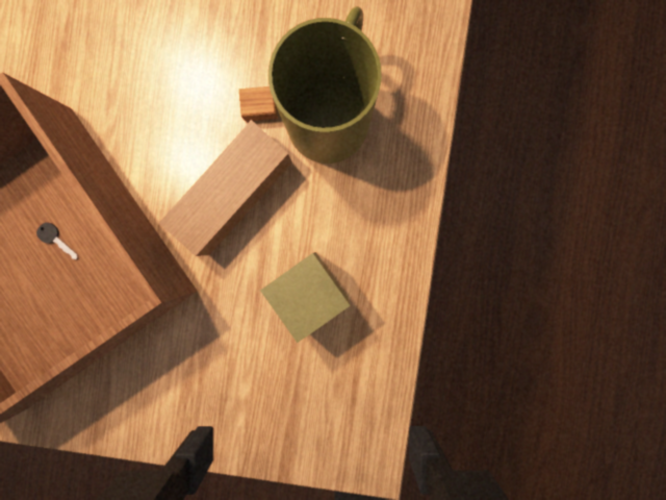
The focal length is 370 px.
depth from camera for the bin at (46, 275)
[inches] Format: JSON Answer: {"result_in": 15.5}
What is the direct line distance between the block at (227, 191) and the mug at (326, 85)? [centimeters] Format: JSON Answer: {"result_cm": 15.4}
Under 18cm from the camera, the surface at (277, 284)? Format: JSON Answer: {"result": false}
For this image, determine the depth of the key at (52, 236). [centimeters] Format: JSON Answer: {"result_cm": 38.9}
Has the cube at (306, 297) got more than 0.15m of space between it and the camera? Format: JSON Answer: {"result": true}
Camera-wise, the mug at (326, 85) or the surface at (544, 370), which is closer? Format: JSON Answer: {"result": "mug at (326, 85)"}
